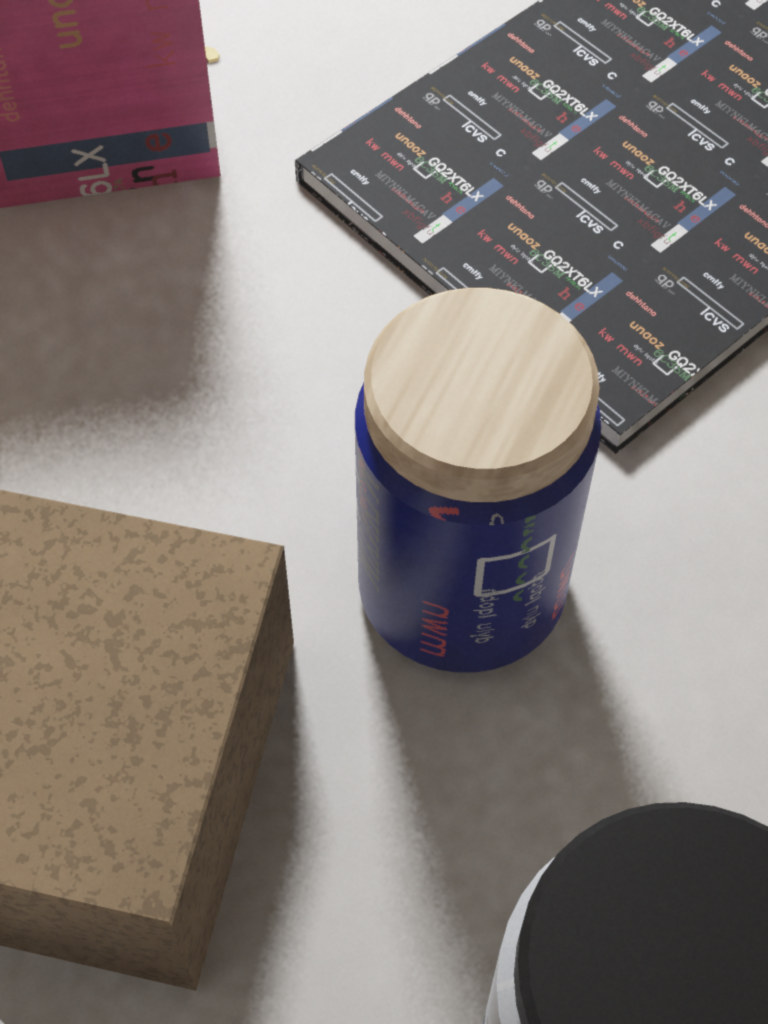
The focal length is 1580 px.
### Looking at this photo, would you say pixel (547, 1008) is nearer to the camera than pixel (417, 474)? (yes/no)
Yes.

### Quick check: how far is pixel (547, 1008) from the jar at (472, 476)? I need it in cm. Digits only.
13.9

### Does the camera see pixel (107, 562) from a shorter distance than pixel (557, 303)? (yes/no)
Yes.

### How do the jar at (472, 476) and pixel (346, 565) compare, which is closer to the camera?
jar at (472, 476)

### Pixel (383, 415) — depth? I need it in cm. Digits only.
40.7

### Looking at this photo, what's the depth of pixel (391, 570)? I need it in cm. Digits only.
45.3

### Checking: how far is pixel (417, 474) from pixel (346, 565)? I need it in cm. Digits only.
11.5

